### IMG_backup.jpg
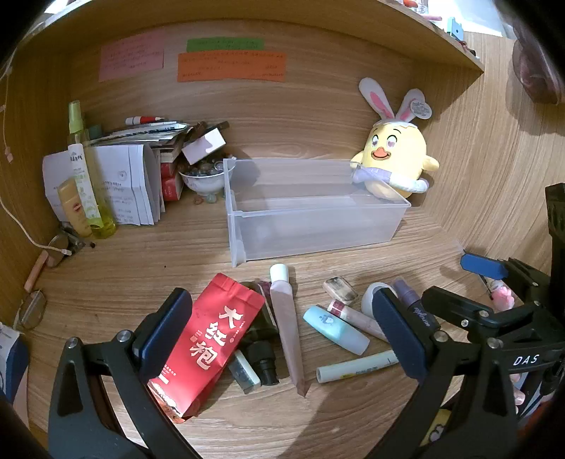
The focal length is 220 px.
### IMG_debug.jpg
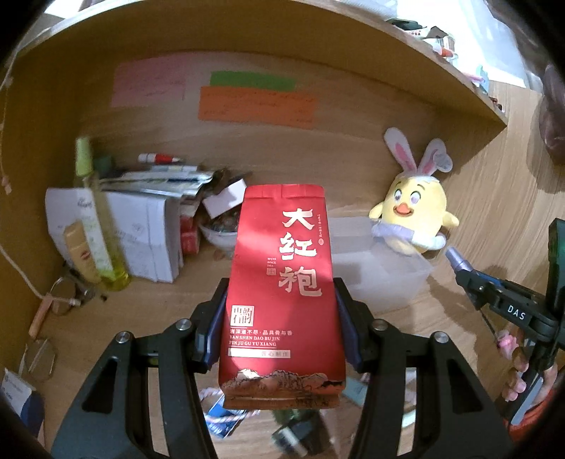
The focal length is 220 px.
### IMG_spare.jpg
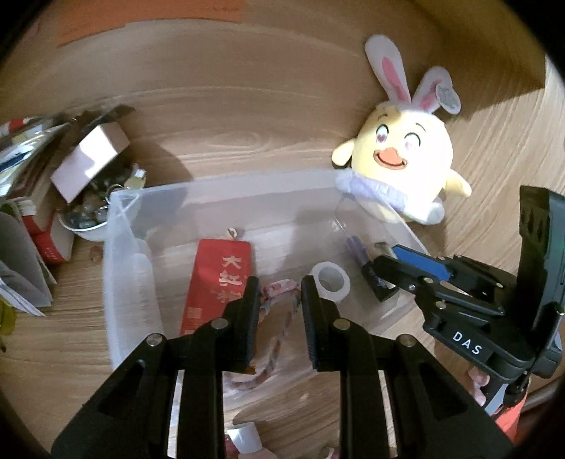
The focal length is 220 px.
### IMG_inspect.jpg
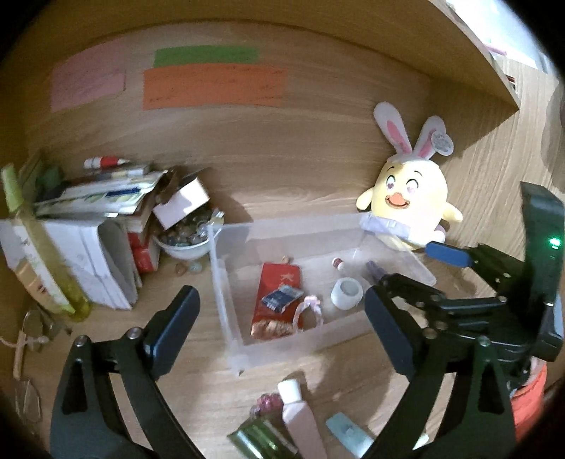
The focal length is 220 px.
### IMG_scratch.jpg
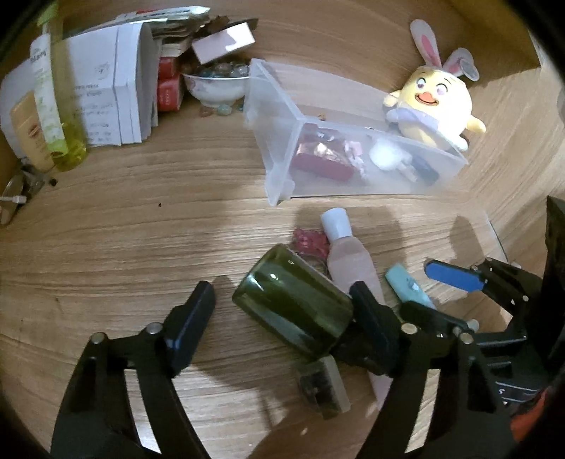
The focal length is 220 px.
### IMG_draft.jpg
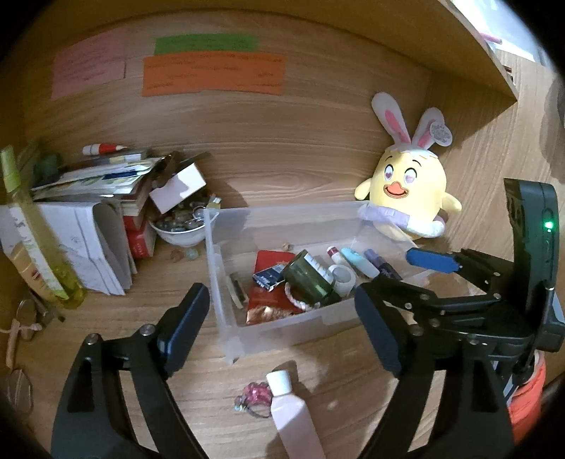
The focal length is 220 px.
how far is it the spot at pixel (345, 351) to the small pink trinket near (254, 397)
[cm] Approx. 11.0 cm.
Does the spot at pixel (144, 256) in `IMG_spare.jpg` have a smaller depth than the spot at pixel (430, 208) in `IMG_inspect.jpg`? Yes.
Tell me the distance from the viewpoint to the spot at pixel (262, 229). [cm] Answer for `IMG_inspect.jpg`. Approx. 28.1 cm.
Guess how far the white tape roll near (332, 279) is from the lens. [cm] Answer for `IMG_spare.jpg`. Approx. 20.1 cm.
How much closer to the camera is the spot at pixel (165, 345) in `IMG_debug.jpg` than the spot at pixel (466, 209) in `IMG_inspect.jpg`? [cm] 24.0 cm.
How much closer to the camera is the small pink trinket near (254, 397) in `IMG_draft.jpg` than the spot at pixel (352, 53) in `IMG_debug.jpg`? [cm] 7.4 cm.
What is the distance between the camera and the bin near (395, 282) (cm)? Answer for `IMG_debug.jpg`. Approx. 24.7 cm.
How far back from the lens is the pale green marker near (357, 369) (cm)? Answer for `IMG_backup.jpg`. Approx. 15.3 cm.
